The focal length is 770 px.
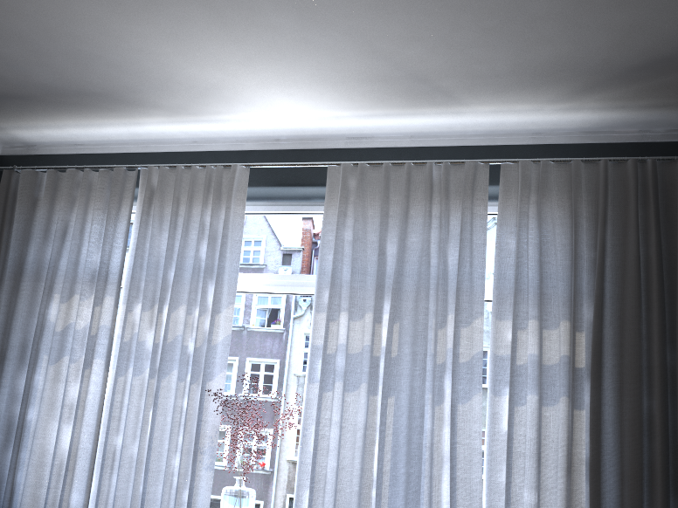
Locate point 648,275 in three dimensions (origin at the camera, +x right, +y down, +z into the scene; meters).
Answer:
(1.41, 0.10, 3.59)

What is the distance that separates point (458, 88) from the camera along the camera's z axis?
3665mm

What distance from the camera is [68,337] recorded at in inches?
168

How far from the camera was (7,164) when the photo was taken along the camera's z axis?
16.0 feet

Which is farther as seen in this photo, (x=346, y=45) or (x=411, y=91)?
(x=411, y=91)

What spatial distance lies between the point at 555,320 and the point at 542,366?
0.72 feet

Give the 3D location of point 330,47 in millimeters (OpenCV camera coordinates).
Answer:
(-37, -899, 3393)

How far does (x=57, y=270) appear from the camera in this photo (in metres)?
4.39

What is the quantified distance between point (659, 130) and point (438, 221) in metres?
1.18

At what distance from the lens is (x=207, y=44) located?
11.3 feet

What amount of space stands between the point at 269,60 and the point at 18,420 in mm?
2369

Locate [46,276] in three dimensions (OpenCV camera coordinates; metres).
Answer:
(-1.66, 0.13, 4.35)

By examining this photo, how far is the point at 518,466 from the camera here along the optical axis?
3456 millimetres

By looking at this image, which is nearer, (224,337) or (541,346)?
(541,346)

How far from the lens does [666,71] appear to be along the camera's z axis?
11.1 feet

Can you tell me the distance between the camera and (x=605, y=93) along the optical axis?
11.8 feet

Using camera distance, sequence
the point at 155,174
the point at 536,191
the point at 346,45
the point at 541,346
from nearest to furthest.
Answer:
the point at 346,45 < the point at 541,346 < the point at 536,191 < the point at 155,174

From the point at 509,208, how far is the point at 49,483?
2.77 metres

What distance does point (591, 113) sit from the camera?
3800 millimetres

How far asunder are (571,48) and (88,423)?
302 centimetres

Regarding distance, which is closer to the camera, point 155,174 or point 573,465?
point 573,465

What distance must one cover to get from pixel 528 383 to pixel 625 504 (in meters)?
0.64

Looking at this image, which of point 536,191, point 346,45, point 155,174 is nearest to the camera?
point 346,45
